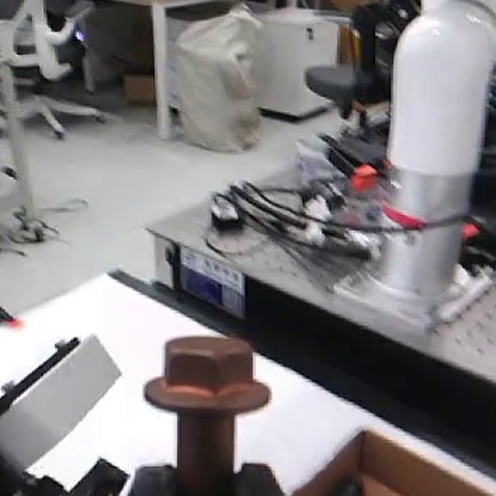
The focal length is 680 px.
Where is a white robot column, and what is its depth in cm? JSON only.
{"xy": [447, 54], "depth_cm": 67.6}
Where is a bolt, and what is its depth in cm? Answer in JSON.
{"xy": [210, 387], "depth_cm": 9.7}
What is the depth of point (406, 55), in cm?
70.5
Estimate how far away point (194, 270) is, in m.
0.97
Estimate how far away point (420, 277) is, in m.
0.79
